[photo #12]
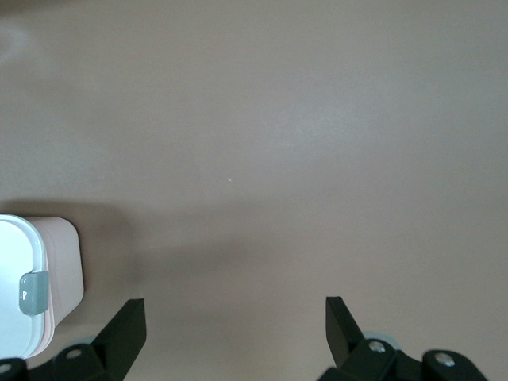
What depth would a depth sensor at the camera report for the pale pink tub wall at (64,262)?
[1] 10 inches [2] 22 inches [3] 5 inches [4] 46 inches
[2]
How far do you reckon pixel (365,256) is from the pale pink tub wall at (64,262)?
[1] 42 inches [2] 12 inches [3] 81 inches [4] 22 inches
[4]
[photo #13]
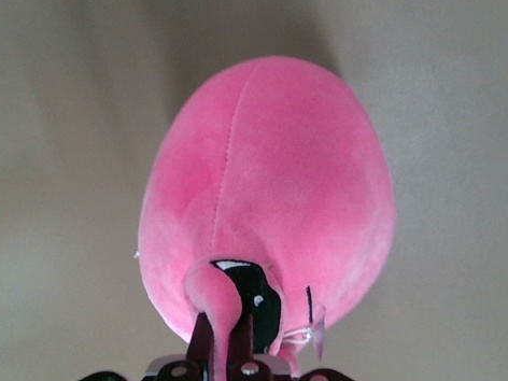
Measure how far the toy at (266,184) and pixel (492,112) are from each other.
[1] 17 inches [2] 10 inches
[2]
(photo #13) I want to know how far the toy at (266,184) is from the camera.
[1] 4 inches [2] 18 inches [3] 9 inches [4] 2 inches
[3]
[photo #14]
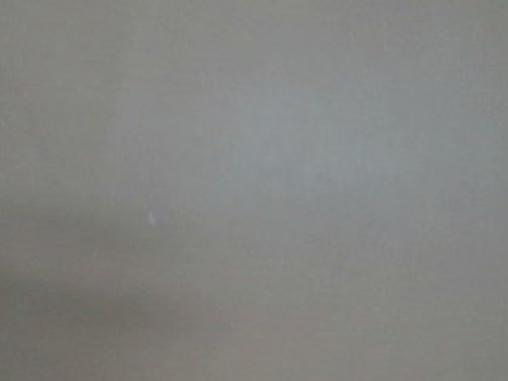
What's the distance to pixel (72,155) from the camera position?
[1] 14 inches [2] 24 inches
[2]
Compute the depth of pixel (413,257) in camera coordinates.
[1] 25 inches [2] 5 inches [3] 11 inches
[1]
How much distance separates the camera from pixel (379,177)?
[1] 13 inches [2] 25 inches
[2]
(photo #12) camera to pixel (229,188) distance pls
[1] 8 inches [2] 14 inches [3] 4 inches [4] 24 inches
[4]
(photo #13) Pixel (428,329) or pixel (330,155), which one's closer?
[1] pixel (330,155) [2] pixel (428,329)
[1]
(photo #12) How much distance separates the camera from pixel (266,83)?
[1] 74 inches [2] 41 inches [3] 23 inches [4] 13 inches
[3]
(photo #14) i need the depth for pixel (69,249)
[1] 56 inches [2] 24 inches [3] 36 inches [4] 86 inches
[2]
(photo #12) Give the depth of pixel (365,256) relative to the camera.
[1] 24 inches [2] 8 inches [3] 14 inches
[1]
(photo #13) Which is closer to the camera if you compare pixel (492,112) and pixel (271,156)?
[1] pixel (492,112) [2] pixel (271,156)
[2]
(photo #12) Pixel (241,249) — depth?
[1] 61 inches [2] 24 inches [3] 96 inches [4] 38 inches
[2]
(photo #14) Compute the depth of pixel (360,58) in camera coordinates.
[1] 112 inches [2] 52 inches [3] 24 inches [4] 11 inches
[3]
